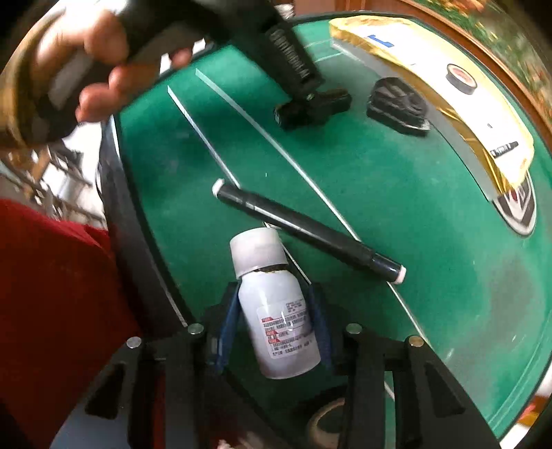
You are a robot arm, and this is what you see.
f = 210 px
The surface at 337,334 closer than 0.095 metres to the lens?
=> yes
Is the surface at 408,278 less than 0.2 metres from the camera?
=> yes
Length of the straight line joining the surface at 291,103 and the surface at 335,233? Round it. Tell me briefly.
=> Somewhere around 0.11 metres.
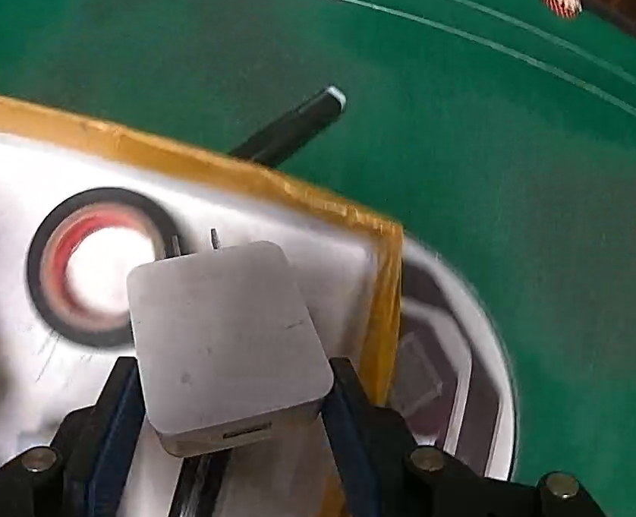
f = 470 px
The surface at 539,392 closer than 0.3 metres to the lens?
=> yes
Is the surface at 72,58 less than 0.4 metres from the camera?
=> yes
Length of the straight line joining the surface at 18,348 and the surface at 539,392? Round it. Tell me briefly.
=> Somewhere around 0.23 metres.
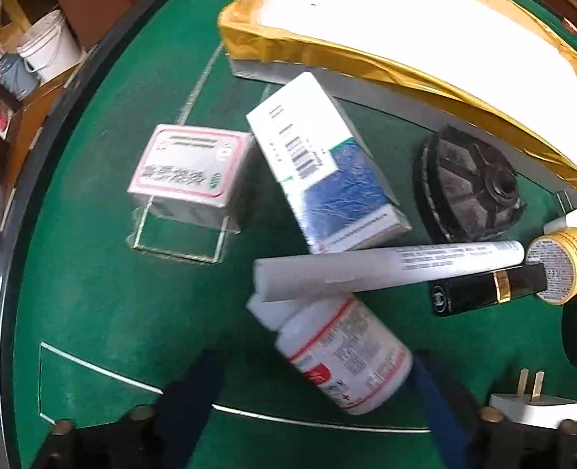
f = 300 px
The surface at 310,439 closer than 0.2 metres to the lens?
=> yes
Is the surface at 281,338 less than 0.05 metres from the camera?
=> no
Length of the straight line joining the surface at 310,439 and the surface at 416,234? Round it. Tell me briefly.
=> Somewhere around 0.11 metres.
